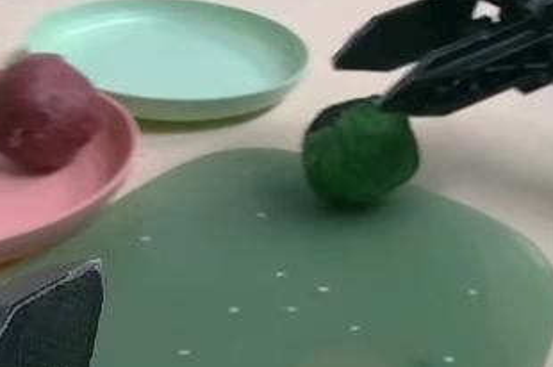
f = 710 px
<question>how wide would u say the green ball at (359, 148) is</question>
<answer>5.4 centimetres</answer>
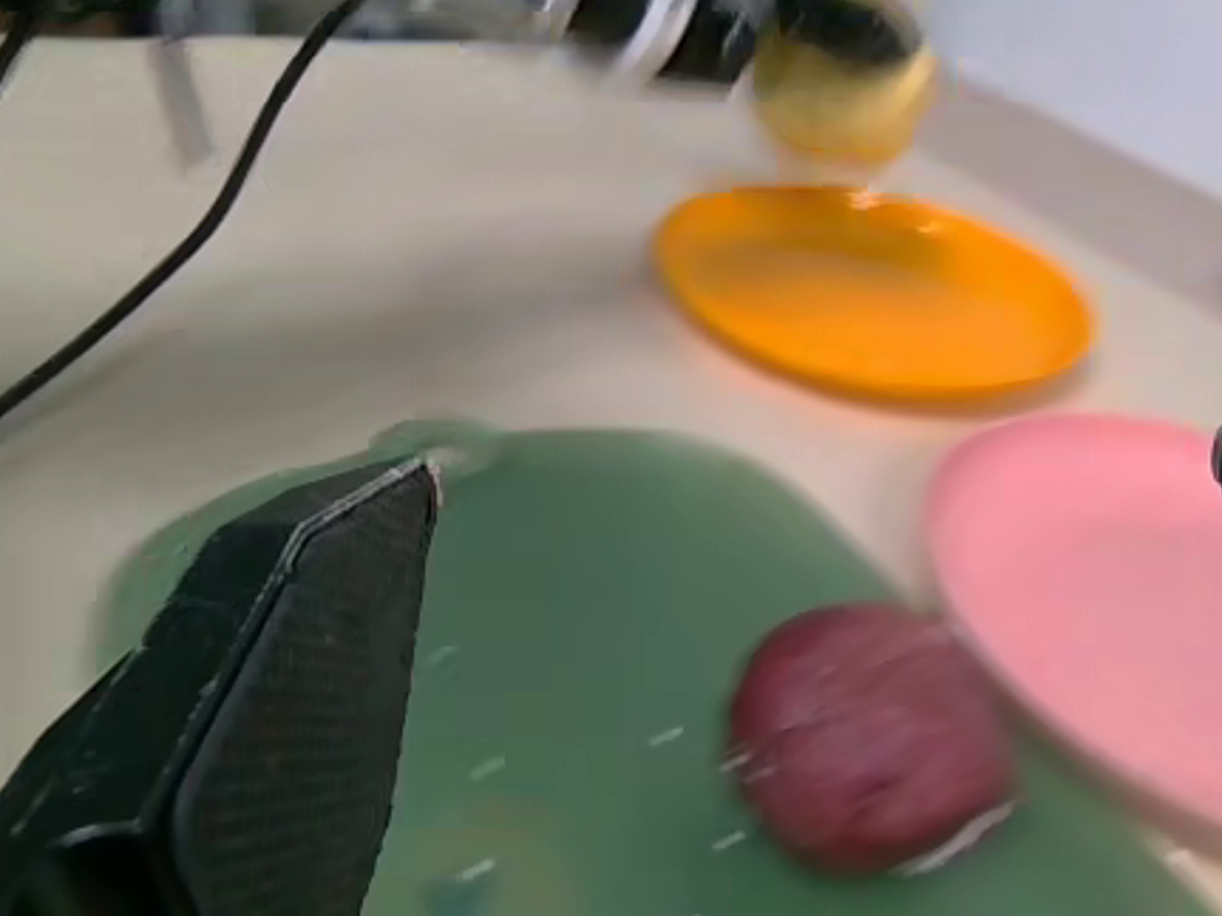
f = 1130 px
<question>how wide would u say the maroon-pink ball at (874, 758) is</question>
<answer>5.9 centimetres</answer>
